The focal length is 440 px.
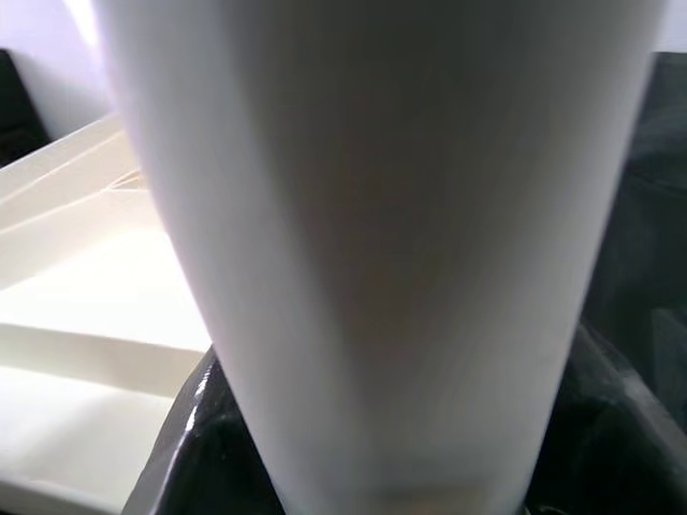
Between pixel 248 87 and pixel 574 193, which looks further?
pixel 574 193

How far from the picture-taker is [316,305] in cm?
5.1

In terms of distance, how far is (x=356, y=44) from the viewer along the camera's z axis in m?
0.04

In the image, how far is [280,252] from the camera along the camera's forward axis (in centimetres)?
4.9

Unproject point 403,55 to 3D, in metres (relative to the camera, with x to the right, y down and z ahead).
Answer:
(0.005, -0.017, 0.038)

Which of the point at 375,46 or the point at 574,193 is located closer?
the point at 375,46

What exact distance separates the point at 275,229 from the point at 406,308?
0.02 m

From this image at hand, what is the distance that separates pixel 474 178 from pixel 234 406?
0.04 m

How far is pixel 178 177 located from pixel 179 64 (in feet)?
0.04

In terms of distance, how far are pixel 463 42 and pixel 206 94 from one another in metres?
0.03

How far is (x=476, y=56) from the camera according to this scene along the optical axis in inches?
1.55

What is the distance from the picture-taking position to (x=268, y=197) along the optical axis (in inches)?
1.80

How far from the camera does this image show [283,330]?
0.05 m

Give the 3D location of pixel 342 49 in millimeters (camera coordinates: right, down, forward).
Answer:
(0, -18, 38)

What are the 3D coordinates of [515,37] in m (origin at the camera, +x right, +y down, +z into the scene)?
(0.016, -0.020, 0.040)

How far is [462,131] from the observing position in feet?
0.14

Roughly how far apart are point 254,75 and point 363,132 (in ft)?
0.04

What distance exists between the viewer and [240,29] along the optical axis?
3.8cm

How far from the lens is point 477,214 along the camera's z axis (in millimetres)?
47
